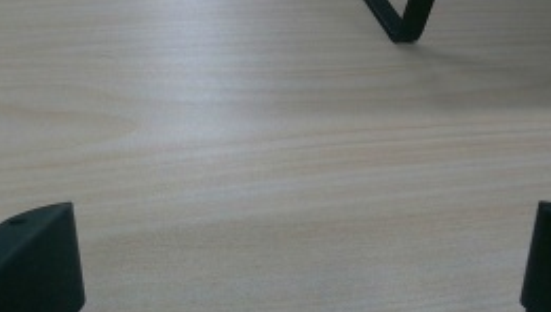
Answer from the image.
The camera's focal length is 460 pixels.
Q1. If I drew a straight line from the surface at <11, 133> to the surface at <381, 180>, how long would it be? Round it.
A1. 12 centimeters

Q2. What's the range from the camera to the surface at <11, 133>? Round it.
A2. 15 centimeters

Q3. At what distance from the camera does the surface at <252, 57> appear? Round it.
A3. 20 centimeters

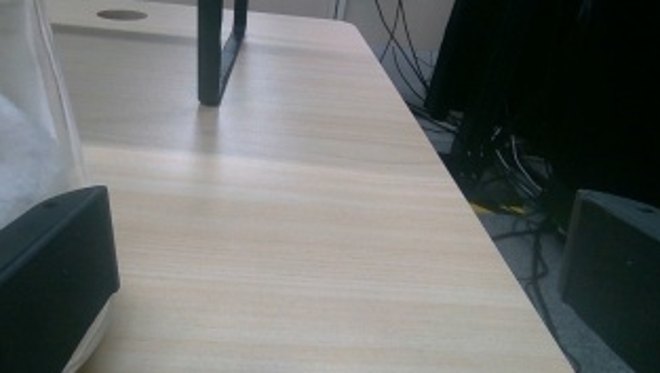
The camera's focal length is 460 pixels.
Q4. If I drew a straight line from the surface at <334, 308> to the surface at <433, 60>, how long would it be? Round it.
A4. 168 centimeters

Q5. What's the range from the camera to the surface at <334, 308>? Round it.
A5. 15 centimeters

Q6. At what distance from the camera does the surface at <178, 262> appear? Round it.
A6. 15 centimeters

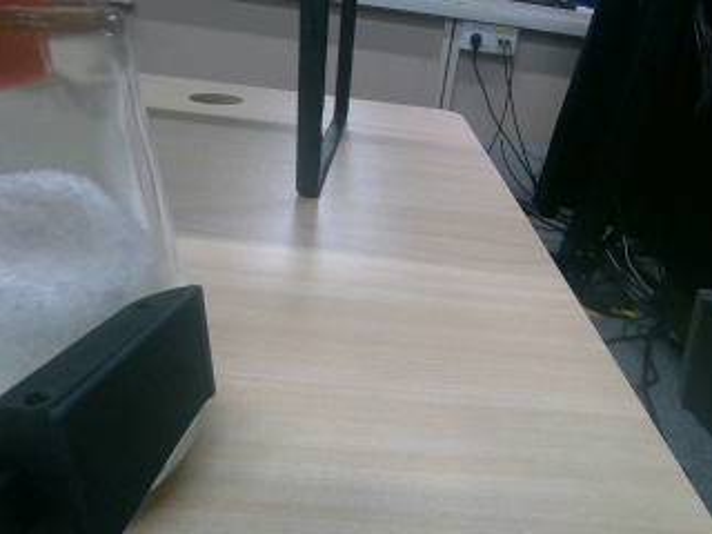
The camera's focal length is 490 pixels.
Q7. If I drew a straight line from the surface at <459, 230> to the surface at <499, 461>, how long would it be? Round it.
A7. 16 centimeters

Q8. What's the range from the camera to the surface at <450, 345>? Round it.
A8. 17 centimeters

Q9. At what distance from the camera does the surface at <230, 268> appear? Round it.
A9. 21 centimeters

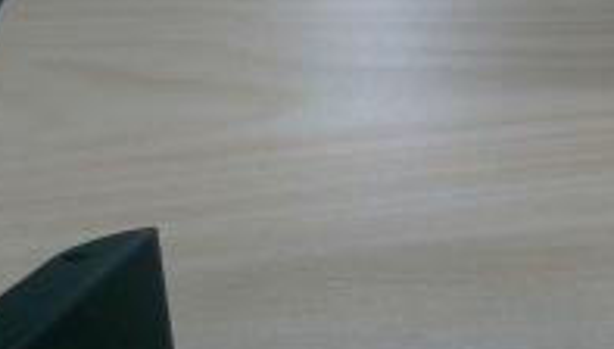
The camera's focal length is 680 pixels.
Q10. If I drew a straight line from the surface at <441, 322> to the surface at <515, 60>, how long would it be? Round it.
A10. 8 centimeters

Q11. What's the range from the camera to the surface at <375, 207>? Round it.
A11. 14 centimeters

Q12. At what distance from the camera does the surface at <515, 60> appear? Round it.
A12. 17 centimeters

